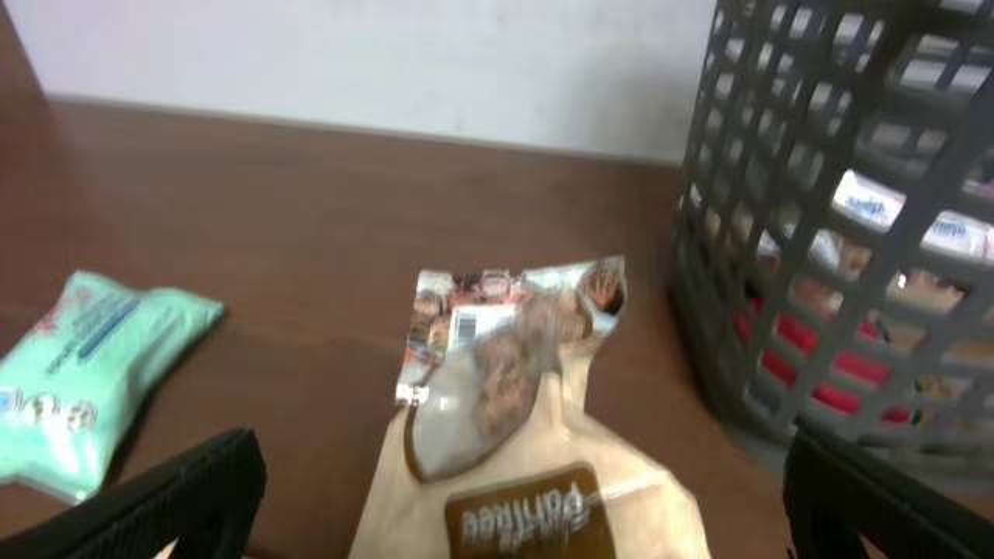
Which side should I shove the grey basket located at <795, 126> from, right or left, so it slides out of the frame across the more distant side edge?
Right.
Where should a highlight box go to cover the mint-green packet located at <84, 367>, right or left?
Left.
